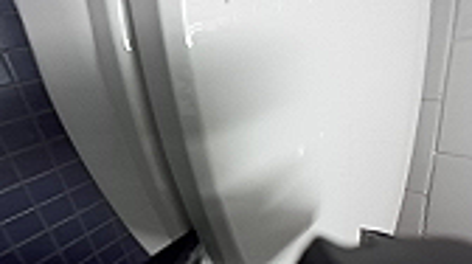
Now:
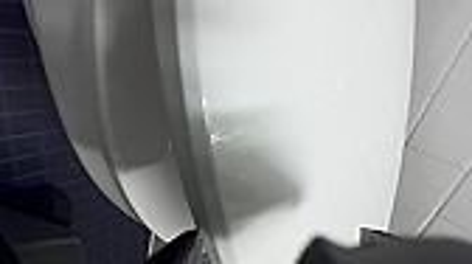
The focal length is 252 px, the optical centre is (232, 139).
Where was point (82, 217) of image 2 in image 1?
out of view
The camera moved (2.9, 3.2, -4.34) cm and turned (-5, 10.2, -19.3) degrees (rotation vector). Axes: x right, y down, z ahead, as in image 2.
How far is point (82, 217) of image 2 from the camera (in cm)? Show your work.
Same point in image 1: out of view, so can't triangulate
Depth by eye ≈ 71.2 cm
